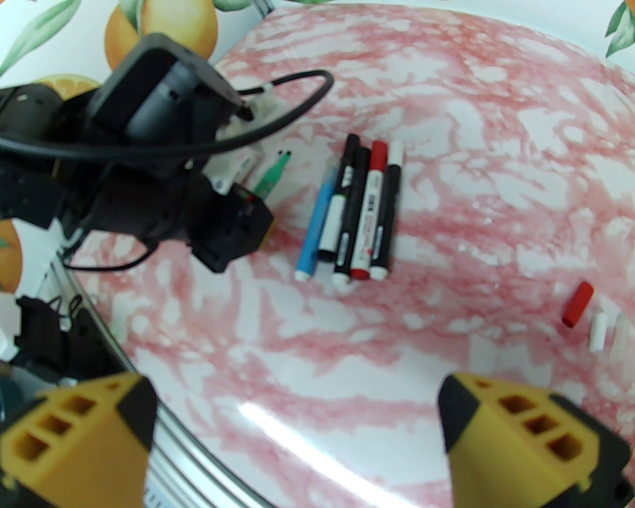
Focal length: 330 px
Tap the white cap @ [395, 151] on its side farthest from the short red cylindrical plastic cap @ [572, 309]. Does it scoot left or right as the camera sees it? Answer: right
In the image, which direction should the white cap @ [395, 151] be nudged to increase its distance from the short red cylindrical plastic cap @ [572, 309], right or left? Answer: left
Scanning this photo from top to bottom, which of the white cap @ [395, 151] or the short red cylindrical plastic cap @ [572, 309] do you reach last? Answer: the short red cylindrical plastic cap
If the short red cylindrical plastic cap @ [572, 309] and the white cap @ [395, 151] were slid sideways until both sat on one line of sight from the camera, which would block the view of the other, the white cap @ [395, 151] or the short red cylindrical plastic cap @ [572, 309]? Answer: the short red cylindrical plastic cap
In a depth map coloured red for near and blue for far, would the white cap @ [395, 151] be redder than the short red cylindrical plastic cap @ [572, 309]? Answer: no
